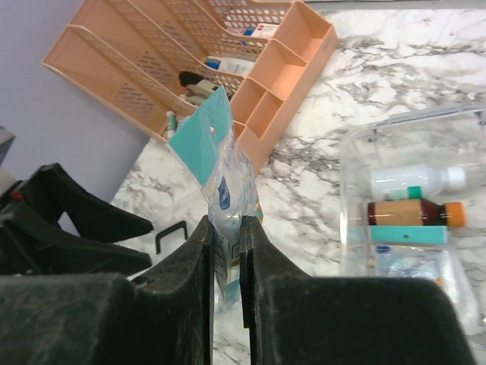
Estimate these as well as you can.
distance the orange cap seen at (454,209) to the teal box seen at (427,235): 4.0 cm
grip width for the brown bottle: 3.0 cm
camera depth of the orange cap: 32.5 cm
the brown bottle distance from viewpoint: 33.7 cm
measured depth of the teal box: 32.8 cm
